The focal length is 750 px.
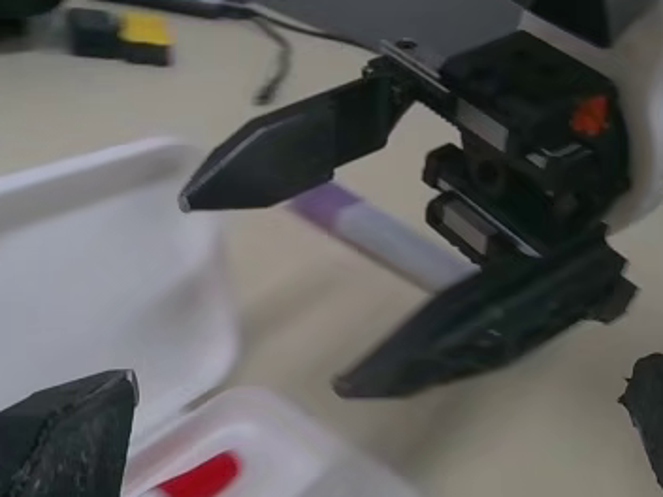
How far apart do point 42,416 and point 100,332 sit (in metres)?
0.151

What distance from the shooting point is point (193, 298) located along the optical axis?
0.251 meters

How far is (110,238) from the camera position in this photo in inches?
8.69

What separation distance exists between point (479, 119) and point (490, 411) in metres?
0.145

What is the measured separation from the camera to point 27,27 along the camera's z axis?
0.562 m

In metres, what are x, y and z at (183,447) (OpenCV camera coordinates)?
(-0.051, 0.068, 0.249)

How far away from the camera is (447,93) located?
0.208 m

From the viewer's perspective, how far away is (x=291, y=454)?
259 mm

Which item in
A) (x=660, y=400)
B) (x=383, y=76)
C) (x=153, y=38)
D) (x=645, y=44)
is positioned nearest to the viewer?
(x=660, y=400)

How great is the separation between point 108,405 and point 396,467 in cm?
19.1

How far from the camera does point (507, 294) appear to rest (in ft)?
0.558

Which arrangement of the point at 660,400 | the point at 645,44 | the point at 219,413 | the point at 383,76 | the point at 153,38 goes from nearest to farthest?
the point at 660,400, the point at 645,44, the point at 383,76, the point at 219,413, the point at 153,38

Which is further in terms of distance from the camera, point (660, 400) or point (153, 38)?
point (153, 38)

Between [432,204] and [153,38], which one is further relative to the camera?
[153,38]

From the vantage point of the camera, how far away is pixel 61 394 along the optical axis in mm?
86

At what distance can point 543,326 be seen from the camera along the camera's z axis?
0.576 feet

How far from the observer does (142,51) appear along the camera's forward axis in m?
0.565

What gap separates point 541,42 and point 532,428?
0.160 m

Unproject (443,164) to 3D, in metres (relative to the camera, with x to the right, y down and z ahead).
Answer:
(0.032, -0.024, 0.218)

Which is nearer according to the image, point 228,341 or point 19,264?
point 19,264

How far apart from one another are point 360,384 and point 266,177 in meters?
0.082

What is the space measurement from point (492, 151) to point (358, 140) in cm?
4.5

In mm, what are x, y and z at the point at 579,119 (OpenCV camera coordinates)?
(62, -32, 189)
